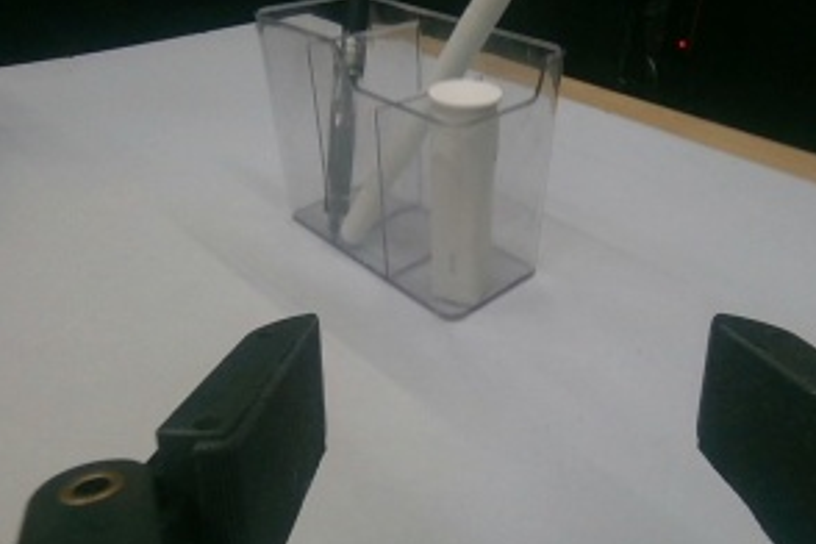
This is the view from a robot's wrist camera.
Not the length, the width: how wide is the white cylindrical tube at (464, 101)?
Roughly 2.5 cm

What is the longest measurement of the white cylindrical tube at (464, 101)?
Roughly 8.9 cm

